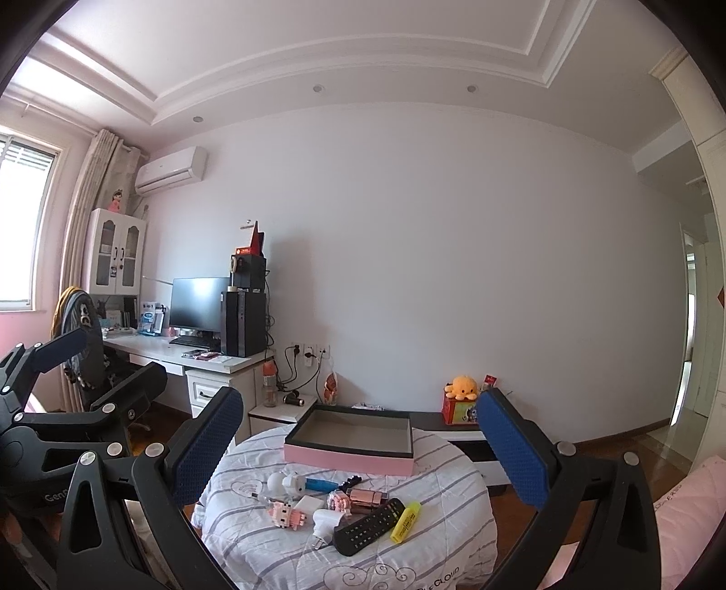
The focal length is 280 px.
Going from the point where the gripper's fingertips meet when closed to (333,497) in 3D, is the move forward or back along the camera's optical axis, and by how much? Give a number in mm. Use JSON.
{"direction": "forward", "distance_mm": 259}

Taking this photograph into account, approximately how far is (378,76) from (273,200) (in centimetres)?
114.9

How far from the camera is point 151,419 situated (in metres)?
1.734

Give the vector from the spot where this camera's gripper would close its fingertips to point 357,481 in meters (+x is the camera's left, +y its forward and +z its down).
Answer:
(0.002, 0.358, 0.307)

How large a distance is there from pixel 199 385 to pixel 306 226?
1.171 metres

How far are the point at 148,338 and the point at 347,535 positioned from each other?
2.134 m

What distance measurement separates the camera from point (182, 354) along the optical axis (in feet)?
4.488

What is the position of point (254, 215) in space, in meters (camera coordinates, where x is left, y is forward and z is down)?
(0.733, 1.810, -0.674)

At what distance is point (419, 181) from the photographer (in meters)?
1.656

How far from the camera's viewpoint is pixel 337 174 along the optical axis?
1729 mm

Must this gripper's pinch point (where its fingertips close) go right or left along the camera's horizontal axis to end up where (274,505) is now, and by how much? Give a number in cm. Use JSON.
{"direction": "left", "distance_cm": 13.7}

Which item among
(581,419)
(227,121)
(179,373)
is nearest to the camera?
(179,373)

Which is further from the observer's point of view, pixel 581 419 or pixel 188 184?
pixel 188 184

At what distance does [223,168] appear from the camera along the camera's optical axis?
73.27 inches

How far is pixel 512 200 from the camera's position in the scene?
1571 mm

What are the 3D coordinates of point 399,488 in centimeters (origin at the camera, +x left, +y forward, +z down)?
(-8.3, 46.7, 35.0)

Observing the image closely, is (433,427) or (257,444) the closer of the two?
(257,444)

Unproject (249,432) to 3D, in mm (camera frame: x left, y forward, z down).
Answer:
(615, 1398, 693)

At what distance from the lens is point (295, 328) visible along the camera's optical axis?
176.2 centimetres

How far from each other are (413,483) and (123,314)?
2.662 m

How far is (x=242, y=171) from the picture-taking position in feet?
6.015

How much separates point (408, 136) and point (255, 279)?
1.409 meters

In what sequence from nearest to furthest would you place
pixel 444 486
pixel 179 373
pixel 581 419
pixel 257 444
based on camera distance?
pixel 444 486
pixel 257 444
pixel 179 373
pixel 581 419

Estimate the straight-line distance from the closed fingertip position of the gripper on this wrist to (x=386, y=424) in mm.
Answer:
687

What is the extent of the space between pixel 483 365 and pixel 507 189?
1.188 meters

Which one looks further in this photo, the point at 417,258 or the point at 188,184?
the point at 188,184

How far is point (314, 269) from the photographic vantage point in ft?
5.725
